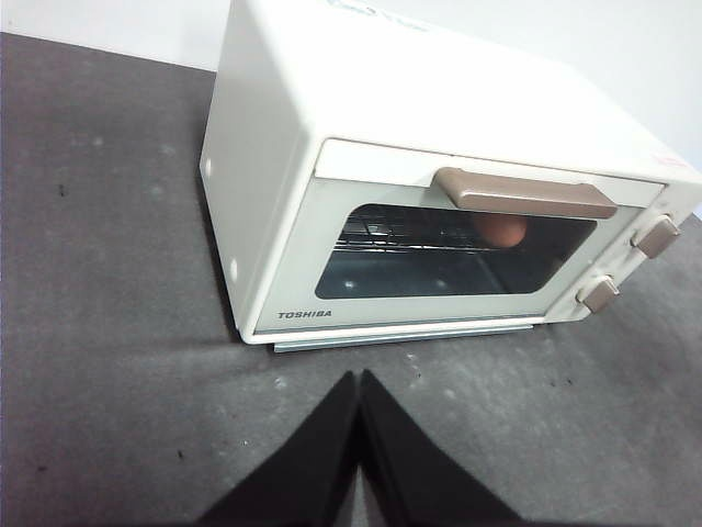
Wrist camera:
Distance from the fingertips to the handle at <472, 191>: 17.8cm.
Relative to the jaws, the side-to-side position of the egg at <502, 231> is 11.8cm right.
From the viewpoint of this photo, the egg at <502, 231> is 41.3cm away.
